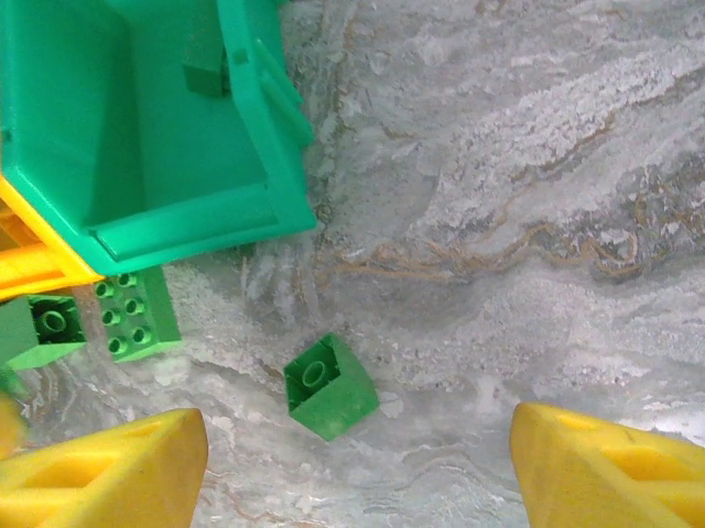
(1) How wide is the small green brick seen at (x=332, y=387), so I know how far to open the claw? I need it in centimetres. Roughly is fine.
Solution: It's about 4 centimetres across.
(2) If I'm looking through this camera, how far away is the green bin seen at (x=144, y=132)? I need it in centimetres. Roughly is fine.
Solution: Its depth is about 26 centimetres.
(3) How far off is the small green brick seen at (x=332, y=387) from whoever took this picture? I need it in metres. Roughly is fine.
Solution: Somewhere near 0.19 metres.
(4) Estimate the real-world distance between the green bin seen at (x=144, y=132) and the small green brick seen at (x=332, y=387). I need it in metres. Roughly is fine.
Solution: The distance is about 0.19 metres.
